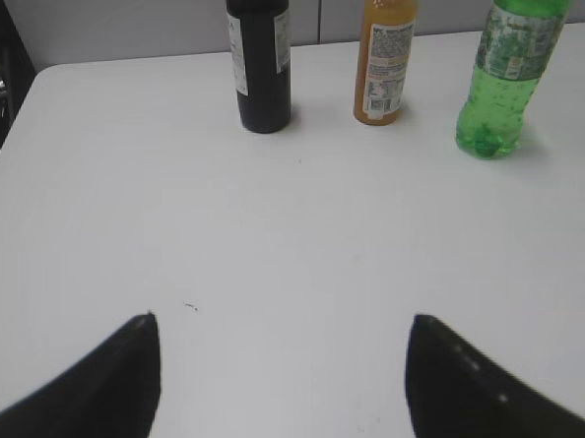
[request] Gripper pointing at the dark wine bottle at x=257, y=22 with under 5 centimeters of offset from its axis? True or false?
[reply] False.
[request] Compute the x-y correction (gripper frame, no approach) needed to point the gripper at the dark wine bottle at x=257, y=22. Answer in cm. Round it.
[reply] The gripper should go 2 centimeters left and 9 centimeters up.
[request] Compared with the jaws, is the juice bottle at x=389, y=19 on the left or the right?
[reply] I'm going with right.
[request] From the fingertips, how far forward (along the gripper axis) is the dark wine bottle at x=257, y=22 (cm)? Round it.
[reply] 38 centimeters forward.
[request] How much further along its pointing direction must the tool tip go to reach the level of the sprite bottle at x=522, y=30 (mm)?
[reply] Looks like 310 millimeters.
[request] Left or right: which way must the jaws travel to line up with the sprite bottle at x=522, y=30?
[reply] Easy: right.
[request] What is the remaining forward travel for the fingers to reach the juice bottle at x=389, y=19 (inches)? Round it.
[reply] Close to 15 inches.
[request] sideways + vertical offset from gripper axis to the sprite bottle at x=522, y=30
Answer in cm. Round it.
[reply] The alignment correction needed for the sprite bottle at x=522, y=30 in the gripper frame is 19 centimeters right and 8 centimeters up.
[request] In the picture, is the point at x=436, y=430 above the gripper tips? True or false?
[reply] False.
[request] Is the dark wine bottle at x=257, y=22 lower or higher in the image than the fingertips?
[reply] In the image, the dark wine bottle at x=257, y=22 appears higher than the fingertips.
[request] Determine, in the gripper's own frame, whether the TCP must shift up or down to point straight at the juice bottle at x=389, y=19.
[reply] In the gripper's own frame, the vertical direction toward the juice bottle at x=389, y=19 is up.
